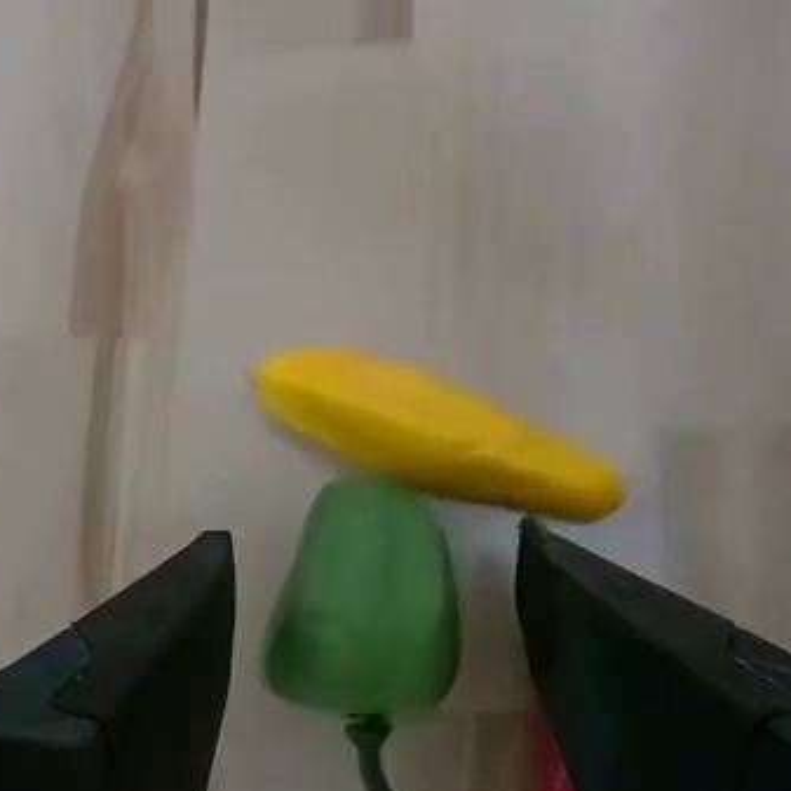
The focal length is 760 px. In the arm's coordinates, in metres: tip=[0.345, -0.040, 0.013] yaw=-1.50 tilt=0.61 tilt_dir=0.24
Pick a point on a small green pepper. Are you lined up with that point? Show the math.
Small green pepper: at (360, 616)
Spot straight below the gripper: (379, 562)
Error right in the picture ≈ -0.002 m
Error up in the picture ≈ -0.007 m
Picture right, in the arm's axes = (cos(yaw), sin(yaw)) = (cos(-1.50), sin(-1.50)) = (0.071, -0.997)
Picture up, in the arm's axes = (-sin(yaw), cos(yaw)) = (0.997, 0.071)
Move = error right · picture right + error up · picture up = -0.002 · (0.071, -0.997) + (-0.007) · (0.997, 0.071) = (-0.007, 0.001) m
Goal = tip + move = (0.345, -0.040) + (-0.007, 0.001) = (0.338, -0.039) m
Length of the move = √((-0.007)² + 0.001²) = 0.007 m
Lined up (within 0.02 m)? 0.007 < 0.02, so yes
